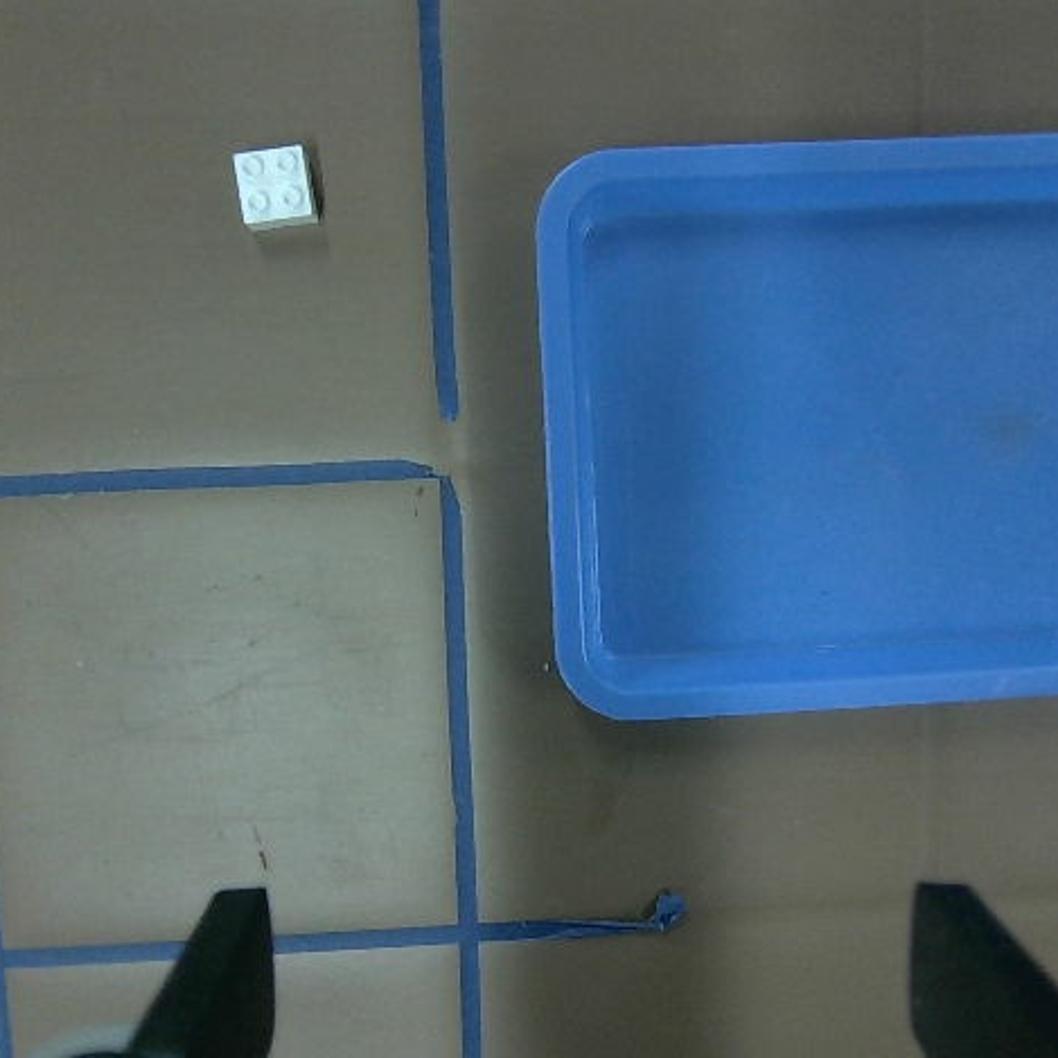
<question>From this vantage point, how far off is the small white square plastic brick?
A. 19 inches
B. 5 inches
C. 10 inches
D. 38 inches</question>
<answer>A.</answer>
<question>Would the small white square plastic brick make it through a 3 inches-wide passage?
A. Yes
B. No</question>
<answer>A.</answer>
